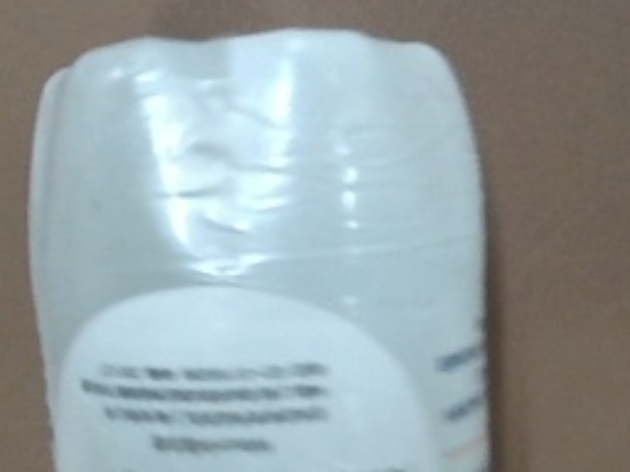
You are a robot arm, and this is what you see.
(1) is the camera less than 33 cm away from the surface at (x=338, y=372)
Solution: Yes.
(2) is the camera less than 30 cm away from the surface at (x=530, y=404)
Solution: Yes.
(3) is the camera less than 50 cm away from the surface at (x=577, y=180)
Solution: Yes.
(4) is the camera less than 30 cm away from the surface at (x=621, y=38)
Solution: Yes.
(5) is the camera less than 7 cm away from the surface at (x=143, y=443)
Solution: No.
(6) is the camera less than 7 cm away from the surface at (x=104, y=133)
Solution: No.
